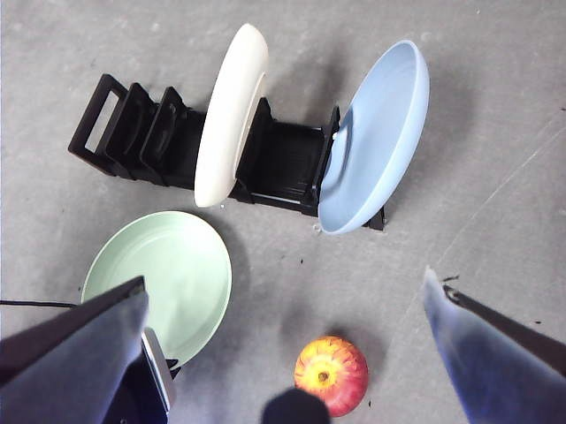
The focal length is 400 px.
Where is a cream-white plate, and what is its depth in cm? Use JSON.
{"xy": [232, 109], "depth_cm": 34.1}
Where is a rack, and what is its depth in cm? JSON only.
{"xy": [133, 132], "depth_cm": 55.3}
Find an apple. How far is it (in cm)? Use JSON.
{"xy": [332, 374], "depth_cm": 36.9}
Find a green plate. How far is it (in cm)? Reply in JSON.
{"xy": [160, 275], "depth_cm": 50.9}
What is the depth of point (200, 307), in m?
0.482
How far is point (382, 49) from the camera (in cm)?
54.3
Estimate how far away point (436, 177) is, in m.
0.468
